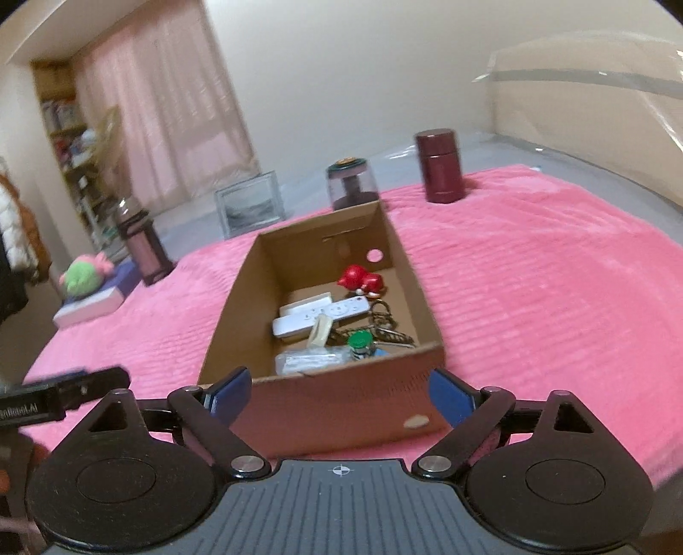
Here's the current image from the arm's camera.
Q: Who's farther from the camera here, the pink bottle at pixel (145, 248) or the dark red flask at pixel (439, 167)?
A: The pink bottle
Q: Who's farther from the camera here, the open cardboard box at pixel (256, 273) or the book at pixel (91, 305)?
A: The book
Q: Who's farther from the camera here, the surface at (293, 538) or the green plush at pixel (83, 276)?
A: The green plush at pixel (83, 276)
Q: Who's farther from the camera here, the surface at (528, 161) or the white remote at pixel (320, 316)?
A: The surface at (528, 161)
Q: Who's farther from the camera here, the pink blanket at pixel (554, 299) or the surface at (98, 437)?
A: The pink blanket at pixel (554, 299)
Q: Who's farther from the camera here, the surface at (146, 138) or the surface at (399, 80)?
A: The surface at (146, 138)
Q: depth of the surface at (398, 30)
A rough figure will do.
A: 111 centimetres
Q: What is the distance between the camera and the surface at (294, 328)? A rough figure will do.
A: 46 centimetres
